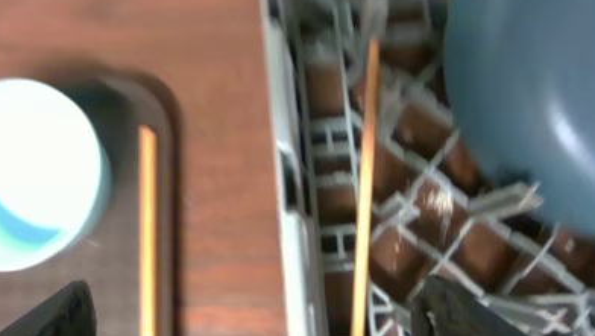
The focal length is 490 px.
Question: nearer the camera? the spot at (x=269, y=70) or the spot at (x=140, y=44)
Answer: The spot at (x=269, y=70).

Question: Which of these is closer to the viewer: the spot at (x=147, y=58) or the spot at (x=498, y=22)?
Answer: The spot at (x=498, y=22).

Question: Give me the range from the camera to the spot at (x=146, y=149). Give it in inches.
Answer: 13.1 inches.

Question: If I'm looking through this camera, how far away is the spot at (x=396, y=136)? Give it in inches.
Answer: 12.9 inches.

